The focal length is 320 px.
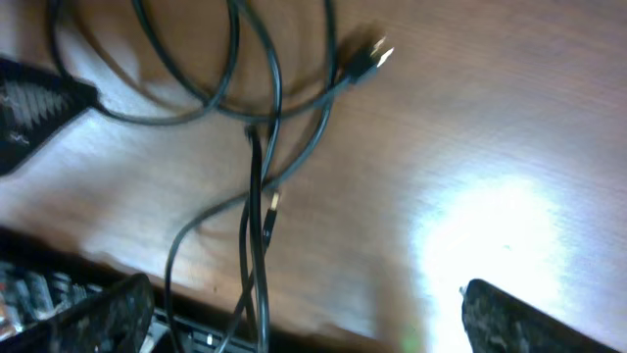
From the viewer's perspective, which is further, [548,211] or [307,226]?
[307,226]

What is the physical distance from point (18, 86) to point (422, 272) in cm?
29.1

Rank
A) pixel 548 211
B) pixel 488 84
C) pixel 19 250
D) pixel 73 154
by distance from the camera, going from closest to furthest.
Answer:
pixel 488 84 → pixel 548 211 → pixel 73 154 → pixel 19 250

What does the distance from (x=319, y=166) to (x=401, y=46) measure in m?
0.096

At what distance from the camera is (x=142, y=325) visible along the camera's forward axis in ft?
0.292

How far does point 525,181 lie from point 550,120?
41 mm

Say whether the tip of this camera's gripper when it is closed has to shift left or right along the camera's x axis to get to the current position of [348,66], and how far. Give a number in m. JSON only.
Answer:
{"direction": "right", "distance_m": 0.023}

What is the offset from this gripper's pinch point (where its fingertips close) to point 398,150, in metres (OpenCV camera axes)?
(0.059, -0.052, 0.120)

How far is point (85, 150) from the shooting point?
11.01 inches

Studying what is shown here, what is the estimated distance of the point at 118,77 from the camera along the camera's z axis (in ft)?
0.784

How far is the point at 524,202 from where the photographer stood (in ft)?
0.692

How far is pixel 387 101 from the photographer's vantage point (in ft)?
0.662

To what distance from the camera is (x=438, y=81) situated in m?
0.190

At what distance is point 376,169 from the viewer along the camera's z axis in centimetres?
22.5

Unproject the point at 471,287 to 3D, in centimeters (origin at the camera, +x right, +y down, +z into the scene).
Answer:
(4.6, 3.2, 9.0)

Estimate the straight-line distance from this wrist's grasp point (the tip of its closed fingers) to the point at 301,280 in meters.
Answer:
0.206

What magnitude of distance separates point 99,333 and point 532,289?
28.0 cm

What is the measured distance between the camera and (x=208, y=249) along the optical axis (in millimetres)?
300

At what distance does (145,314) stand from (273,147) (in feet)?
0.512

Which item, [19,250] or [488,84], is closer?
[488,84]

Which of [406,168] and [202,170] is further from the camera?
[202,170]

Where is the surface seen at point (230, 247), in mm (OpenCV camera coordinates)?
(-74, 66, 293)

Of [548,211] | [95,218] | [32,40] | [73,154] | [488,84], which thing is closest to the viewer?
[488,84]

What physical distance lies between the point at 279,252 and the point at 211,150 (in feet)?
0.348

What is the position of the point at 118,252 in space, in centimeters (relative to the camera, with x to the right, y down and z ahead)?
(-20.4, 8.1, 33.4)

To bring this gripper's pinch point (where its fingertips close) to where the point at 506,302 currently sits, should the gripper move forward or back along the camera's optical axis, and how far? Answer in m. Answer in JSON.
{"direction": "back", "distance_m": 0.020}

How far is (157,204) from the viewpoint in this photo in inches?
11.39
